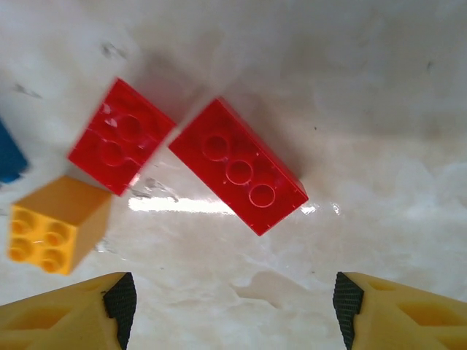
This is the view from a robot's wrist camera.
> From which side should air be blown at the square yellow brick at (59, 222) to move it away from the photo's middle, left or right?
Right
> If someone blew on the blue lego at (13, 163) from the side facing away from the middle of the photo, which way would it drift in the image, right or left?
Right
